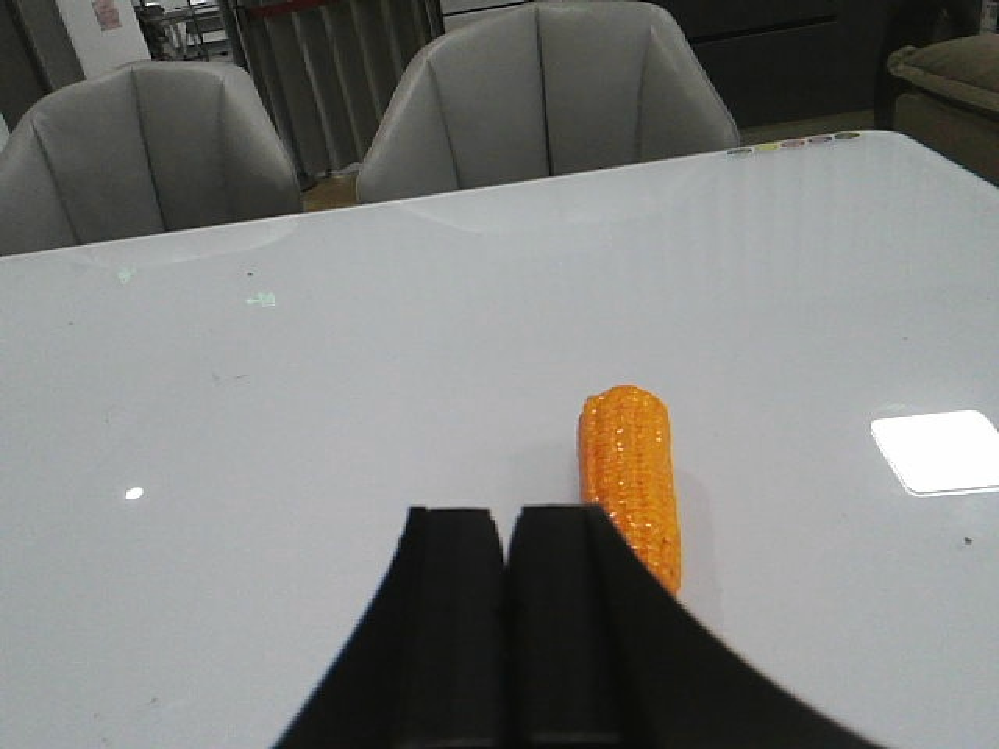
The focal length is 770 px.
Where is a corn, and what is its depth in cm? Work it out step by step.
Pixel: (626, 461)
Endpoints: (581, 496), (673, 487)
Size in pixels = sqrt((673 - 581)**2 + (496 - 487)**2) = 92 px
Actual size ~ 4.0 cm
Distance = focal length * actual size / size in pixels = 770 * 4.0 / 92 = 33.5 cm
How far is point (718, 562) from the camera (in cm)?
33.7
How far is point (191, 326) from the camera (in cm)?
66.3
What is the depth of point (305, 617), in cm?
34.6
